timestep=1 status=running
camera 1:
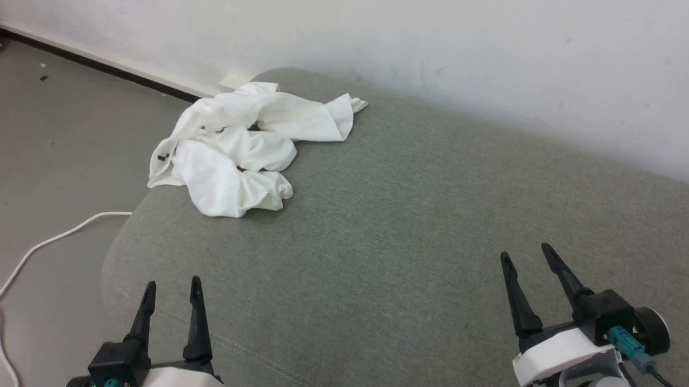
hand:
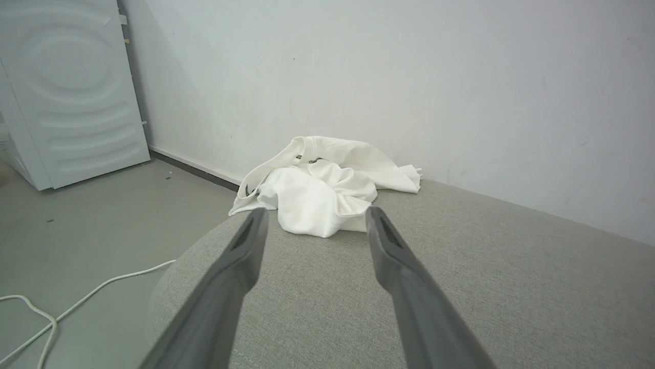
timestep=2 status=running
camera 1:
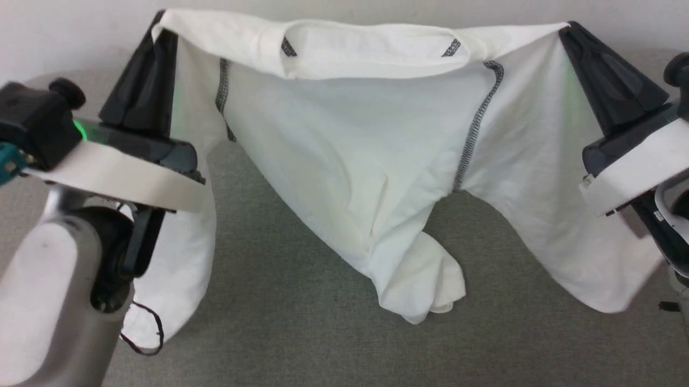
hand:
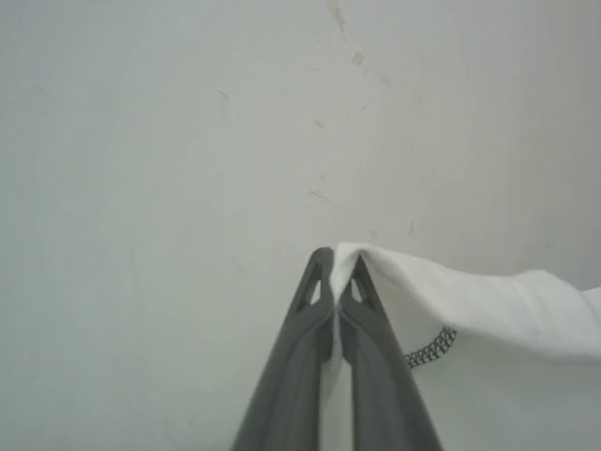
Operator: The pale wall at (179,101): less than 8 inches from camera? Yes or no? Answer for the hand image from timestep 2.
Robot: no
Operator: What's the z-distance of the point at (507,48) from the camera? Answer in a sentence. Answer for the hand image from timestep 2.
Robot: The distance from the camera to the point at (507,48) is 19.3 inches.
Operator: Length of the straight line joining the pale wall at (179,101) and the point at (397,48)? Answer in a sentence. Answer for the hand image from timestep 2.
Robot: The vector from the pale wall at (179,101) to the point at (397,48) has a length of 11.6 inches.
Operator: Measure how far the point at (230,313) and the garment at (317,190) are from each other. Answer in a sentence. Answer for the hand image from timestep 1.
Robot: The direct distance between the point at (230,313) and the garment at (317,190) works out to 11.8 inches.
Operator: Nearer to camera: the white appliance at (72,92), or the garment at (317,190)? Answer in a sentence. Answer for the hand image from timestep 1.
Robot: The nearer to the camera, of the white appliance at (72,92) and the garment at (317,190), is the garment.
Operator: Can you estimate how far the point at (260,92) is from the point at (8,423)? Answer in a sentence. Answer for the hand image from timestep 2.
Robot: Measured in 3D, the distance from the point at (8,423) to the point at (260,92) is 21.0 inches.
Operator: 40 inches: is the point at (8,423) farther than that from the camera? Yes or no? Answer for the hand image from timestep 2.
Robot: no
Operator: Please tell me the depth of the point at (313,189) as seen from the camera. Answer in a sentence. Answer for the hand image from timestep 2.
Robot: The estimated depth of the point at (313,189) from the camera is 19.0 inches.
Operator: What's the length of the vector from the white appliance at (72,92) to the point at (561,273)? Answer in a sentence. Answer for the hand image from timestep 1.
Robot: A straight line from the white appliance at (72,92) to the point at (561,273) would be 61.0 inches long.
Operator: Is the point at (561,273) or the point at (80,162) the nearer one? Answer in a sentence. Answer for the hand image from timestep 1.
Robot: Measured from the camera, the closer of the point at (561,273) and the point at (80,162) is the point at (561,273).
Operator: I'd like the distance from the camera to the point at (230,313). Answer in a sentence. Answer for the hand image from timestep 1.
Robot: The point at (230,313) lies at roughly 2.7 inches from the camera.
